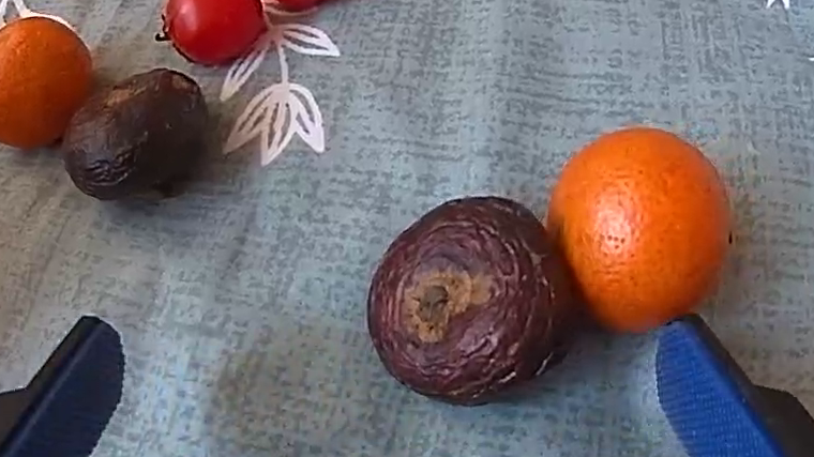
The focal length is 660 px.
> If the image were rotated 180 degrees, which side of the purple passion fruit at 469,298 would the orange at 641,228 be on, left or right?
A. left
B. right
A. left
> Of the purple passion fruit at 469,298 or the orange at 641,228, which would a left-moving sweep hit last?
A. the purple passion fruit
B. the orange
A. the purple passion fruit
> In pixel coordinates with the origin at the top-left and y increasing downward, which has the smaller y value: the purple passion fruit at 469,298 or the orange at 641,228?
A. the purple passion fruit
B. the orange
B. the orange
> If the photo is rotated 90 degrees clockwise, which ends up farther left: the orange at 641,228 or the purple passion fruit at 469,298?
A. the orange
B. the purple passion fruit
B. the purple passion fruit
